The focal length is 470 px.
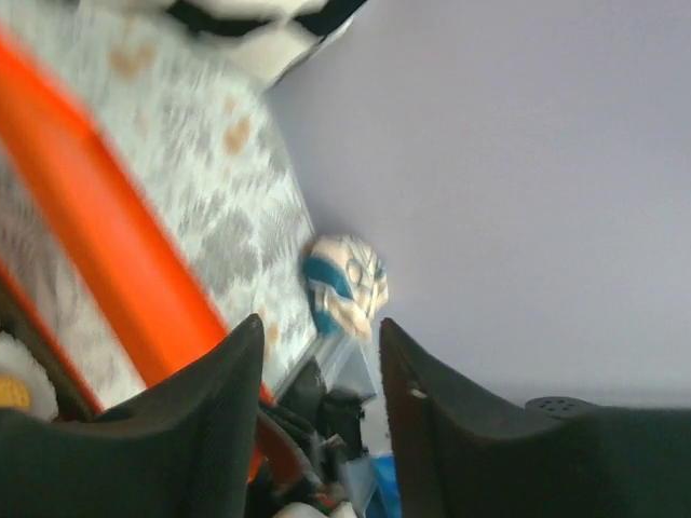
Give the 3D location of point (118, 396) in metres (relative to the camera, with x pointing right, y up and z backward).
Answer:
(-0.232, -0.140, -0.460)

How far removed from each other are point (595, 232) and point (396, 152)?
1.096 ft

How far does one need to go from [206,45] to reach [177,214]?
0.217 meters

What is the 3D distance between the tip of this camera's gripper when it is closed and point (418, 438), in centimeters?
7.4

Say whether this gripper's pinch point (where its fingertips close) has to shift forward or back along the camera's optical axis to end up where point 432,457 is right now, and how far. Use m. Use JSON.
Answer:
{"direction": "back", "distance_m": 0.082}

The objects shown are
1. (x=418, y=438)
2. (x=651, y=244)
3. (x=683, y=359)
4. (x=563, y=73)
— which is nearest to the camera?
(x=418, y=438)

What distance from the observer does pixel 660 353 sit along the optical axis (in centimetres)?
77.9

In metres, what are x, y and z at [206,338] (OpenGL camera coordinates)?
(-0.116, -0.066, -0.383)

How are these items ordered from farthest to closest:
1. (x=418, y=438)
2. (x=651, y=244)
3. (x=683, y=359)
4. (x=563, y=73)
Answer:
(x=683, y=359) > (x=651, y=244) > (x=563, y=73) > (x=418, y=438)

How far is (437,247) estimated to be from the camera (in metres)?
0.828

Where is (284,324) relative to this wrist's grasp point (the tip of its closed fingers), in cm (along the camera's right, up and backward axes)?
(-9.0, -8.3, -58.1)

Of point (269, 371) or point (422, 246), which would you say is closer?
point (269, 371)

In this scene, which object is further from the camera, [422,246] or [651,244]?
[422,246]

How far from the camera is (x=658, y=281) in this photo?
728mm

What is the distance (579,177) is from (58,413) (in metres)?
0.718

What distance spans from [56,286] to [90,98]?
200 millimetres

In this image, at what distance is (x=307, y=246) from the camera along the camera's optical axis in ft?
2.688

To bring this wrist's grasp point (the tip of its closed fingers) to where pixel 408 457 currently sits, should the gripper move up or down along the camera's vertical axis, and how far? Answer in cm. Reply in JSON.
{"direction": "down", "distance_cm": 1.7}

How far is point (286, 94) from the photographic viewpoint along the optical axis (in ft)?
2.608

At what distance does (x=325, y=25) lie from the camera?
600mm

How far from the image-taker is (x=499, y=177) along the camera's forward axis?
0.739 m

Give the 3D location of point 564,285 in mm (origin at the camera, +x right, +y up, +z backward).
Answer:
(363, -44, -781)

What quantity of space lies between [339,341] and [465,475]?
0.819m

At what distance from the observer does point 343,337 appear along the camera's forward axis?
88.1cm

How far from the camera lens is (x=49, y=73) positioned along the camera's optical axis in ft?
1.427

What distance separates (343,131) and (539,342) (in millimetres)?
513

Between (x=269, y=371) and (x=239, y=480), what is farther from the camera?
(x=269, y=371)
